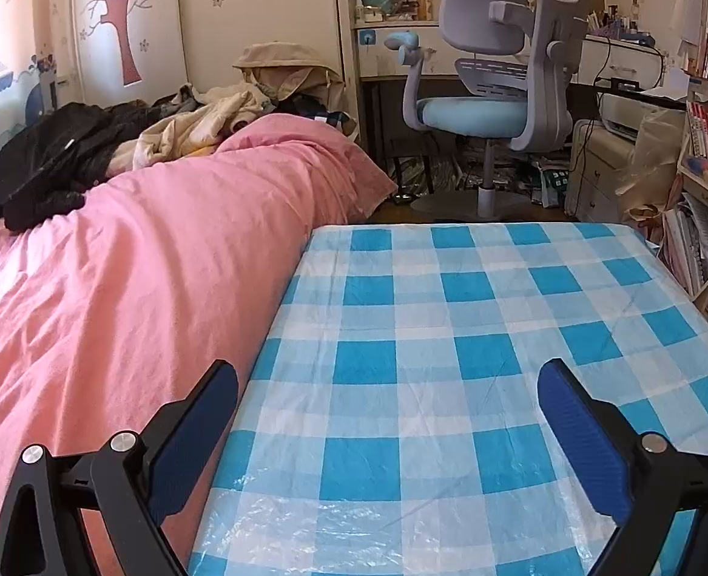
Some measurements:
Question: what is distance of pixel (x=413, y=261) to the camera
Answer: 18.3 inches

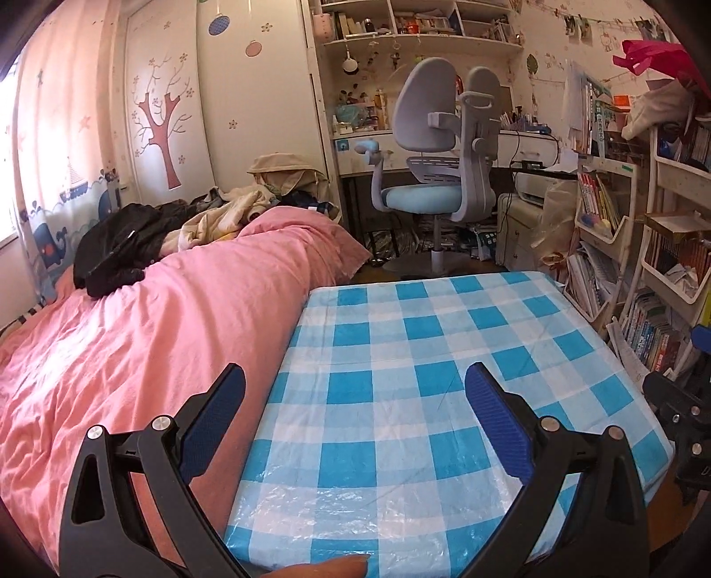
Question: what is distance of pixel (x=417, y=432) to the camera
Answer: 10.1 inches

